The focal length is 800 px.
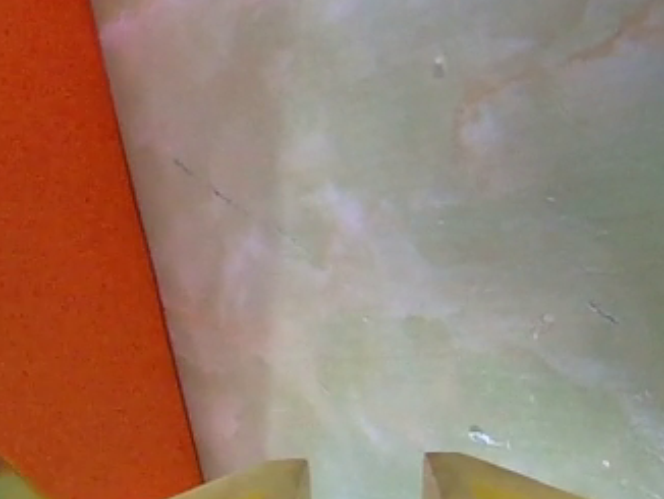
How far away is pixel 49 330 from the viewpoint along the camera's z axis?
158mm

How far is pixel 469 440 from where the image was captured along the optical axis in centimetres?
12.4

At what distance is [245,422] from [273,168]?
0.218 ft

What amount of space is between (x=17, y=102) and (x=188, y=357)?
0.227 feet

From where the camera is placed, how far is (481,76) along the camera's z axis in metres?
0.097

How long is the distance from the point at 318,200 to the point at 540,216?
4.2cm

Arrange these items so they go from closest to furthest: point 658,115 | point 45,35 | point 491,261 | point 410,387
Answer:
point 658,115
point 491,261
point 410,387
point 45,35

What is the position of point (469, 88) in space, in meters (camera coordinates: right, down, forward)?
(0.017, -0.020, 0.099)

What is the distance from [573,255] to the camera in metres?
0.096

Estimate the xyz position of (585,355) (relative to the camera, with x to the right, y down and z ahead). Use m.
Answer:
(0.032, 0.013, 0.101)

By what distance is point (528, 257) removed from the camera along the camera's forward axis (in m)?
0.102

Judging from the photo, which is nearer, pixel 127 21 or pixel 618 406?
pixel 618 406

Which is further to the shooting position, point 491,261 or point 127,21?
point 127,21

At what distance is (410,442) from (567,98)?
0.069 metres

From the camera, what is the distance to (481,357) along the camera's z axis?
0.377 feet

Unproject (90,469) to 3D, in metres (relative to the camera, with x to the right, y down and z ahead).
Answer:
(-0.050, 0.045, 0.168)

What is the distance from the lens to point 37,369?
156mm

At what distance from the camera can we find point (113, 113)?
0.550 feet

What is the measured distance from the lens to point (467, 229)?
108 mm

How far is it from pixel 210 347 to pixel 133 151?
1.80 inches

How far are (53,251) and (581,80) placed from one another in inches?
4.36

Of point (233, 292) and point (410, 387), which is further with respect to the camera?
point (233, 292)

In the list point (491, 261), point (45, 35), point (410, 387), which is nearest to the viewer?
point (491, 261)
